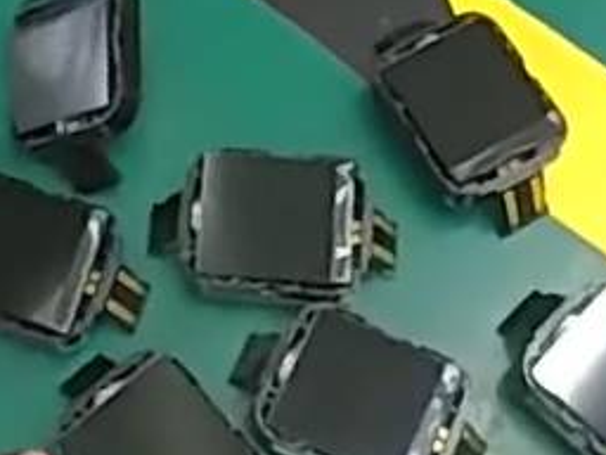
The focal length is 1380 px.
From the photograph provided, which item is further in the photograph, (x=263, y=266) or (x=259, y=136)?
(x=259, y=136)

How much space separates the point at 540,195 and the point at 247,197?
6.8cm

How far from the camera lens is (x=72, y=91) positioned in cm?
32.0

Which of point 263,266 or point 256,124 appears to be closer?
point 263,266

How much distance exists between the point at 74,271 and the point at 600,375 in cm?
11.9

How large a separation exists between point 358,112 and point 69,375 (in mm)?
92

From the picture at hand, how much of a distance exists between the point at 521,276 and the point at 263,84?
7.6cm

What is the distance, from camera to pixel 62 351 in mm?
303

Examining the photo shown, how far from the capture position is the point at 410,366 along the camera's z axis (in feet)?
0.969

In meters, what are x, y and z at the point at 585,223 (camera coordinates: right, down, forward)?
(0.064, -0.001, 0.321)

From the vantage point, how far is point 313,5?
34.0 centimetres

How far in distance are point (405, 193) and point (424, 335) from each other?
0.034m

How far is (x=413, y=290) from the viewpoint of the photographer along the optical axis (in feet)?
1.041

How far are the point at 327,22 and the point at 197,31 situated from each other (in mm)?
32

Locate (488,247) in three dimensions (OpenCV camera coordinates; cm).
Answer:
(4.2, 0.5, 32.1)

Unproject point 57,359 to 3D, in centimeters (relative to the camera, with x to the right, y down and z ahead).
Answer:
(-5.4, 2.9, 30.3)

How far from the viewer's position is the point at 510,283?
1.045ft

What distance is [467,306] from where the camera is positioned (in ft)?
1.038

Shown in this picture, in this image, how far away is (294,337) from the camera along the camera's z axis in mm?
296

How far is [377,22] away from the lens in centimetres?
33.9
